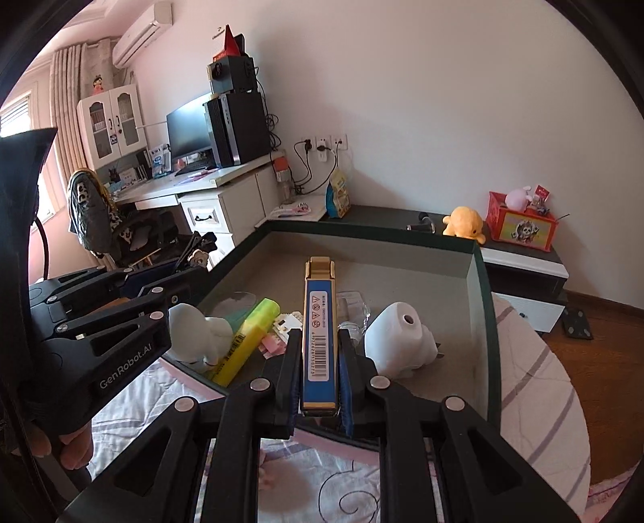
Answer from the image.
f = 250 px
The 3D distance between the dark-rimmed grey tray at column 480, row 282 and the slim blue-and-gold box at column 320, row 334 comes to 0.192 m.
Between the slim blue-and-gold box at column 320, row 334 and the dark-rimmed grey tray at column 480, row 282, the more distant from the lens is the dark-rimmed grey tray.
Seen from the camera, the spot at column 161, row 174 lies at a depth of 1.651 m.
In this image, the depth of the spot at column 156, row 186 is roughly 1.254 m.
